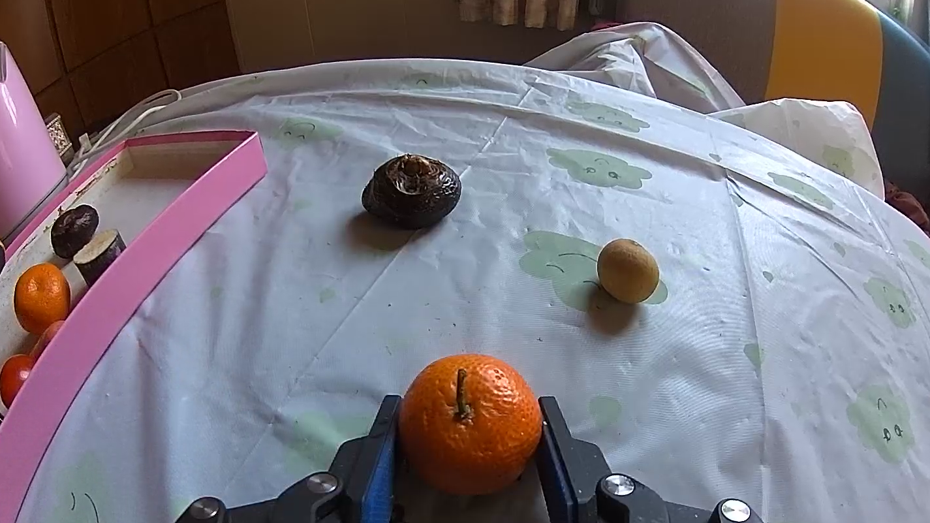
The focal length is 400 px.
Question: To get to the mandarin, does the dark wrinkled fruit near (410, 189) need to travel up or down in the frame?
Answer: down

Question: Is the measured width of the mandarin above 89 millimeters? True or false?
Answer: False.

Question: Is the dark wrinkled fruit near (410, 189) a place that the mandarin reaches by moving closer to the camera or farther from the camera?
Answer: farther

